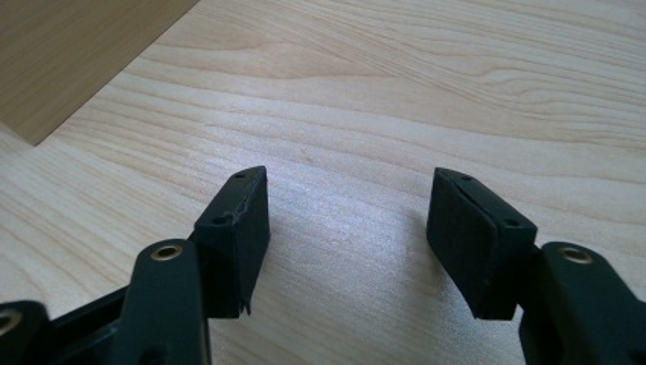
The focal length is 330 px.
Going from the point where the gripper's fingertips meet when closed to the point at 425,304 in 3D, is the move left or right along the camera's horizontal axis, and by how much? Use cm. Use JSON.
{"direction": "right", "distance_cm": 2.2}

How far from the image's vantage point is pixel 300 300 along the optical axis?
0.10 m

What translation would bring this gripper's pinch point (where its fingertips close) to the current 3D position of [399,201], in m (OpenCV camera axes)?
(0.018, 0.000, 0.001)

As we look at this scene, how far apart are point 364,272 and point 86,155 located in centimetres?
11.0

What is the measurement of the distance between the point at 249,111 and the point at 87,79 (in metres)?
0.07

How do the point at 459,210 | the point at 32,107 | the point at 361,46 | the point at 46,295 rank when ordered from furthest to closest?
the point at 361,46 → the point at 32,107 → the point at 46,295 → the point at 459,210

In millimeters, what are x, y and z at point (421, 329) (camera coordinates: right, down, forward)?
(28, 42, 94)

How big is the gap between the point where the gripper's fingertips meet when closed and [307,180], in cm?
1.7

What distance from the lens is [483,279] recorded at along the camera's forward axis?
2.70 inches

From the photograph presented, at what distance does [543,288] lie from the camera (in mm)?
61

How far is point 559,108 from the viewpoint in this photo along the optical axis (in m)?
0.14

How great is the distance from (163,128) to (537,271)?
0.421 ft

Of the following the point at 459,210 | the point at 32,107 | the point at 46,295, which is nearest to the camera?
the point at 459,210

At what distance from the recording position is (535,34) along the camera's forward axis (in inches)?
6.23

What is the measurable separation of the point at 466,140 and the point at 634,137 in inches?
2.59

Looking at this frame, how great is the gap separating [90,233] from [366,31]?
142 millimetres

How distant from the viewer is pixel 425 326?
0.09 m

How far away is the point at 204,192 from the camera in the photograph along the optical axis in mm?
115

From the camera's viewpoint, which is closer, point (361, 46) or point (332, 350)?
point (332, 350)

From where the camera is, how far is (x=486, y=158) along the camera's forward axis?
0.12m

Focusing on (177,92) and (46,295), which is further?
(177,92)

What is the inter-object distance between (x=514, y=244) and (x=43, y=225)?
0.450 feet

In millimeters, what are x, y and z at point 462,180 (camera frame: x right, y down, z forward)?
(35, -1, 83)

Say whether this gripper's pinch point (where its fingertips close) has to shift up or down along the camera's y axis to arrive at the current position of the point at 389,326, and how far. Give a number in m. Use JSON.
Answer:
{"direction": "down", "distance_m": 0.035}

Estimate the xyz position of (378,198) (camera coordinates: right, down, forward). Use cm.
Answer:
(1.9, 0.6, 11.4)

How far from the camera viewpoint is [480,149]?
125mm

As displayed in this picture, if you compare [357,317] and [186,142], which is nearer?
[357,317]
